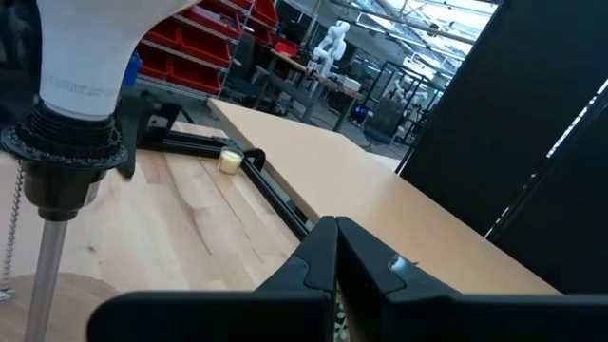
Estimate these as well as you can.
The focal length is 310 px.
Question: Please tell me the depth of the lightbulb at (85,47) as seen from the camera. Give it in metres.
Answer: 0.150 metres.

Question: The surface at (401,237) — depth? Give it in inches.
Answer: 29.5 inches.

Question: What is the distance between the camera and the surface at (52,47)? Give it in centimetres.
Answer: 14.8 centimetres.

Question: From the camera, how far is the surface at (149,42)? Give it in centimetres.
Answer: 266.2 centimetres.

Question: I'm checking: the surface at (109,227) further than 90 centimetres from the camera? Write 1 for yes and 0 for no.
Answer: 0

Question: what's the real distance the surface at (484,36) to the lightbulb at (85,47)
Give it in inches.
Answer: 53.2 inches.

